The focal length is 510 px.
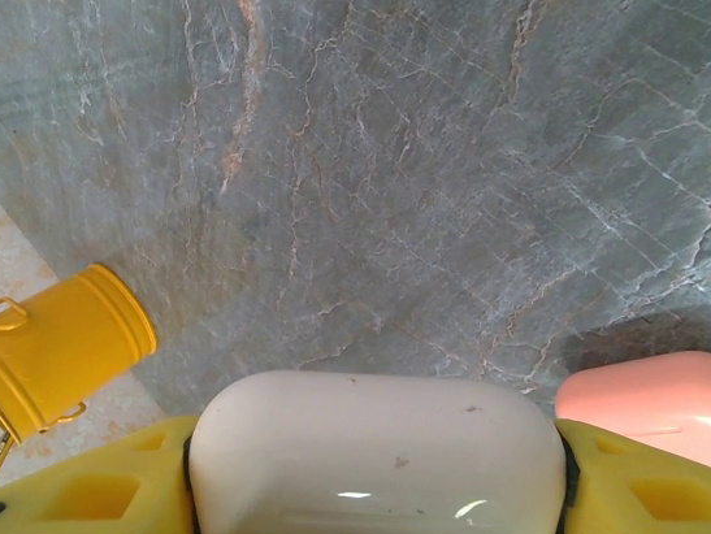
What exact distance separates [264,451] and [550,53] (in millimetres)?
118

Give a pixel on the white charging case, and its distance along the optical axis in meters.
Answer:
(373, 469), 0.068 meters

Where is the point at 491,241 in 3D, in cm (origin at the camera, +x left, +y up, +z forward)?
(-4.6, 0.9, 17.0)

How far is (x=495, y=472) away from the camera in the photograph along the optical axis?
68mm

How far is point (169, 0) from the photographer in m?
0.211

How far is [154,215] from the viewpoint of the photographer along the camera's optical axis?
0.322 meters

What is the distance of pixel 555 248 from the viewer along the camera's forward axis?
156mm

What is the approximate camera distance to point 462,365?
0.213 m

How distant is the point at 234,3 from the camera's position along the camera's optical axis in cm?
18.9

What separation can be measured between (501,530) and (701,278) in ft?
0.340

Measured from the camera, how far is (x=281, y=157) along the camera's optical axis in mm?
217

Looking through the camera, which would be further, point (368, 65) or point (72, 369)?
point (72, 369)

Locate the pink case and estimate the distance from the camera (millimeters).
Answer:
(679, 408), 135 millimeters

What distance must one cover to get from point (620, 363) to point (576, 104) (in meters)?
0.081

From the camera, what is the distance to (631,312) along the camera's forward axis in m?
0.151

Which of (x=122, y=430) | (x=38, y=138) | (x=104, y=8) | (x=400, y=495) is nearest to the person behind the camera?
(x=400, y=495)

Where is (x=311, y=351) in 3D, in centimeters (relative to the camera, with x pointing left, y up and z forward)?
(2.4, -4.7, 28.6)

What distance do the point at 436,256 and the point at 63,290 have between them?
13.10 inches

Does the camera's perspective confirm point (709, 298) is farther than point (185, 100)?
No
